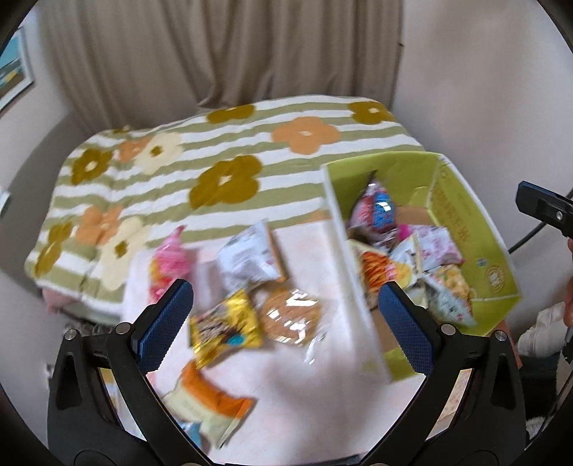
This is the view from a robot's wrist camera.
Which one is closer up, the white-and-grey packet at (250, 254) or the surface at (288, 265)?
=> the white-and-grey packet at (250, 254)
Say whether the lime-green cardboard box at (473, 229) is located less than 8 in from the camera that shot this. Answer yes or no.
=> no
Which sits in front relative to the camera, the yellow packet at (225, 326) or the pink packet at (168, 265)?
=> the yellow packet
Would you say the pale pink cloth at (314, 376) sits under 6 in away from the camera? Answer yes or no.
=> no
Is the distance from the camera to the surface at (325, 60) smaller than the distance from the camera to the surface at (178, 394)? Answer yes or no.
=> no
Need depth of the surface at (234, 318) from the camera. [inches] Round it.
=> 11 in
